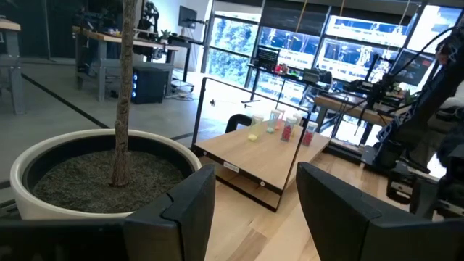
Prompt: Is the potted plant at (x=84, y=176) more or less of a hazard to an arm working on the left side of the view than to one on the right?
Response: More

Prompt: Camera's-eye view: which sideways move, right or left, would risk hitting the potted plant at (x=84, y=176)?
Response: Left

